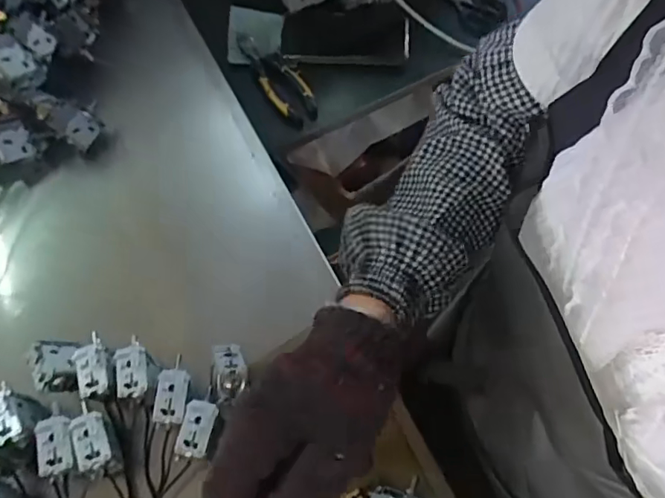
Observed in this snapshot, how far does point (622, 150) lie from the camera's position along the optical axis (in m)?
0.214

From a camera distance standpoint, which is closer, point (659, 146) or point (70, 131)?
point (659, 146)

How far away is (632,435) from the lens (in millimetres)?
210

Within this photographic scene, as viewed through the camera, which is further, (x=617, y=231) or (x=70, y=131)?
(x=70, y=131)

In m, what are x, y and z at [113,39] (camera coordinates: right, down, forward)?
(-0.265, -0.253, 0.634)

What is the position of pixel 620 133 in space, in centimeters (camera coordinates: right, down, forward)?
(11.7, -4.7, 21.3)

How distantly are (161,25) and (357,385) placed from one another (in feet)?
1.745

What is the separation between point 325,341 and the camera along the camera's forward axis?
29.5 cm

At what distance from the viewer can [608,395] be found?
229 millimetres

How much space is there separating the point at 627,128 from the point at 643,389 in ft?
0.350

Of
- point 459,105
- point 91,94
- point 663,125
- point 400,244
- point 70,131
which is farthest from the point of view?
point 91,94

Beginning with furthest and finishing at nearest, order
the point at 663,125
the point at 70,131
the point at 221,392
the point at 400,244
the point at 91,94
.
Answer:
the point at 91,94, the point at 70,131, the point at 221,392, the point at 400,244, the point at 663,125

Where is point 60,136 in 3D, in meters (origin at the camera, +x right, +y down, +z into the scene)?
(-0.273, -0.113, 0.528)

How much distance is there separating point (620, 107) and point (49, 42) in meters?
0.566

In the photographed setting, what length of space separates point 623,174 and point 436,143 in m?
0.154

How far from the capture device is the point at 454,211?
1.076 feet

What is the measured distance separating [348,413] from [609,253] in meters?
0.148

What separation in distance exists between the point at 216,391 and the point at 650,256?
327mm

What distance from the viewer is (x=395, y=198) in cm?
36.4

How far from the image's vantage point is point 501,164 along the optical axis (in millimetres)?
335

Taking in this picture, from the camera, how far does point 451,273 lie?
0.324 metres

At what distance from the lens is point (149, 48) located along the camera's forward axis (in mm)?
628

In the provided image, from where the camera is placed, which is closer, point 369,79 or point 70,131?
point 70,131
